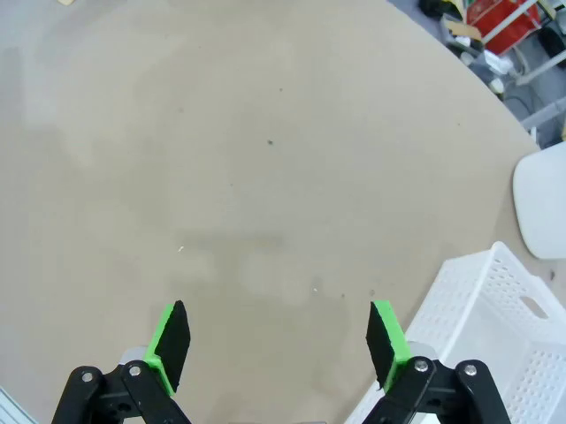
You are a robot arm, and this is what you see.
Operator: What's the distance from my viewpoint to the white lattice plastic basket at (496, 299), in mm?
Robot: Roughly 262 millimetres
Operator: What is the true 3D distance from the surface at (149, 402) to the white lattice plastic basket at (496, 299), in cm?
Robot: Roughly 31.3 centimetres
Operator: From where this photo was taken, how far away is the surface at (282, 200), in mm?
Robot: Roughly 257 millimetres
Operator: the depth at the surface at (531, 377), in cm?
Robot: Roughly 25.7 centimetres
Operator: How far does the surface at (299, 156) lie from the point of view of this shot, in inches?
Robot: Roughly 10.4 inches
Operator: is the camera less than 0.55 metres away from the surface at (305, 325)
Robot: Yes
